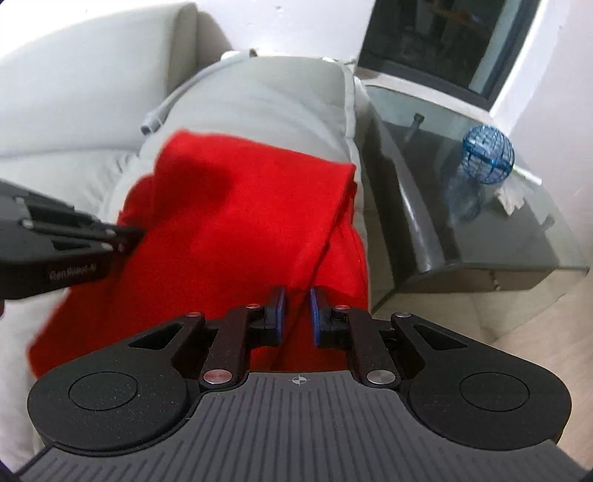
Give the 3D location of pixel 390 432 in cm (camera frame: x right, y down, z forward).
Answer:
(1.7, 3.6, 4.1)

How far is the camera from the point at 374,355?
0.224ft

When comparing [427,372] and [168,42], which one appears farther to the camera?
[168,42]

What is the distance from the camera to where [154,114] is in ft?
1.138

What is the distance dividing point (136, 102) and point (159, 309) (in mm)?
373

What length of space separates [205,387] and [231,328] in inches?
1.13

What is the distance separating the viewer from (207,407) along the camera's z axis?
48mm

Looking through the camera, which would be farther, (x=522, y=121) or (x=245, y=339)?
(x=522, y=121)

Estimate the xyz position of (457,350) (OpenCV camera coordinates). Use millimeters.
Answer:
(45, 31, 64)

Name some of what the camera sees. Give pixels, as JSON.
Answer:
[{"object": "blue wire-mesh ball", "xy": [488, 154]}]

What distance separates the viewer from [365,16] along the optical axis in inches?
14.17

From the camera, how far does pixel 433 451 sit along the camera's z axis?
0.034m

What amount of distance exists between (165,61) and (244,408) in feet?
1.501

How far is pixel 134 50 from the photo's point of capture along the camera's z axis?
29.0 cm

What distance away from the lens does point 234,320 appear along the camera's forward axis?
8.9 cm

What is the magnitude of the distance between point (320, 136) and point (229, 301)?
0.196m

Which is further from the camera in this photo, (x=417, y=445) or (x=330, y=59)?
(x=330, y=59)

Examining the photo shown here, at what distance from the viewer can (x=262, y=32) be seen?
383 millimetres
